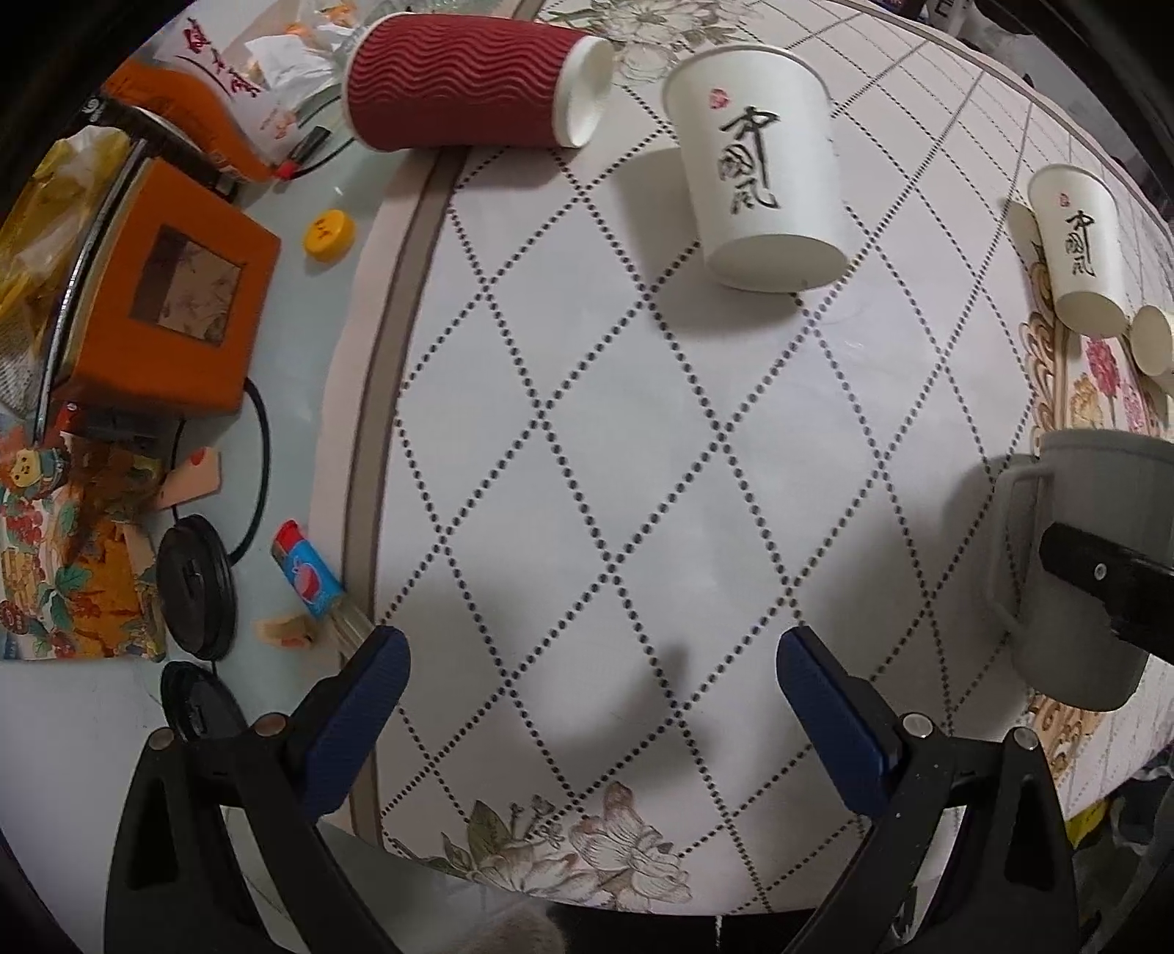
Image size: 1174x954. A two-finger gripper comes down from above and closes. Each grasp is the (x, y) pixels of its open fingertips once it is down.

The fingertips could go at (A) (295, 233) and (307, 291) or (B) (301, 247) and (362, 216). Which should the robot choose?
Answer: B

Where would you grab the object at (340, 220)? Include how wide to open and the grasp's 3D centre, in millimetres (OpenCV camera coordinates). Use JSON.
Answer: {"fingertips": [[299, 272], [362, 200]], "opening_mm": 52, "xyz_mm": [-141, -142, 183]}

